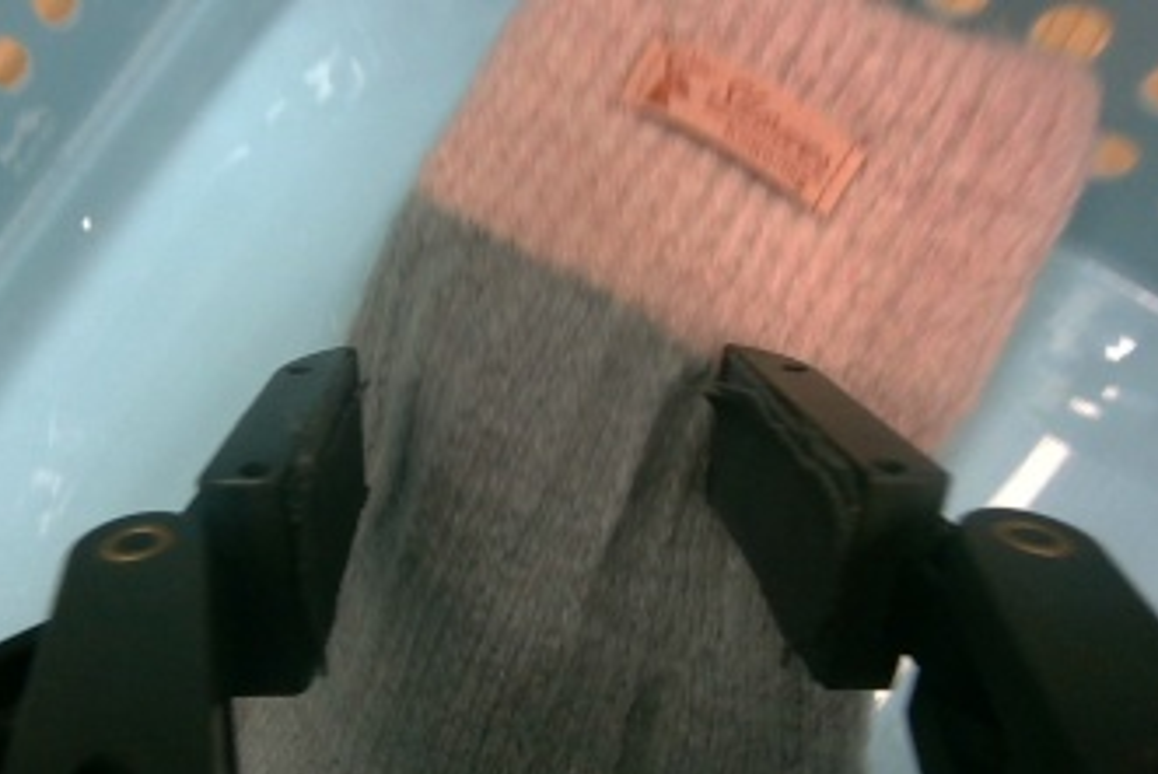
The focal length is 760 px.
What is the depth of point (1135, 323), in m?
0.127
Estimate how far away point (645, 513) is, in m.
0.112
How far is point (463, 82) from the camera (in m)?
0.153
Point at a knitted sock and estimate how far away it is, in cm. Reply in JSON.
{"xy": [565, 695], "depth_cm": 11.0}
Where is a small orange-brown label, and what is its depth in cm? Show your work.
Position in the image: (687, 89)
Endpoints: (642, 61), (852, 181)
Size in the image = √((852 - 642)² + (181 - 61)²) = 242 px
True size ≈ 3.8 cm
Distance = focal length · true size / size in the image = 760 · 3.8 / 242 = 11.9 cm
